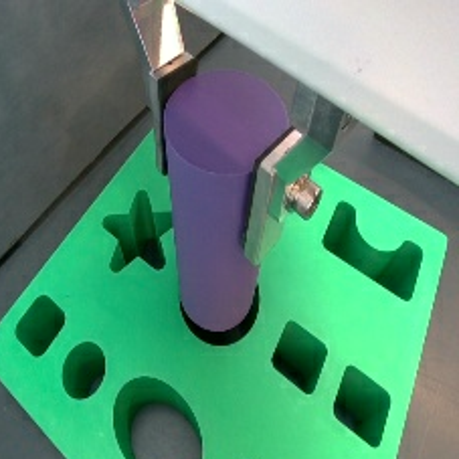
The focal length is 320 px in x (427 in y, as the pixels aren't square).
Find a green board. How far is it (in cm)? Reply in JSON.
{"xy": [85, 286], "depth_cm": 21.4}
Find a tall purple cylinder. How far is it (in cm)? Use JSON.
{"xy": [215, 205], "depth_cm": 13.0}
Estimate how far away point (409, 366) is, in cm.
18.6
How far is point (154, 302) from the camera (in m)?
0.207
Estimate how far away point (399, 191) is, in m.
0.302
